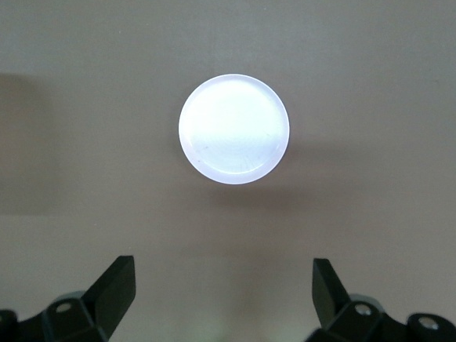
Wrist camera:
whats the distance gripper tips -> the pink plate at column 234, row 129
No need to be exact. Say it as you would aloud. thirty-seven centimetres
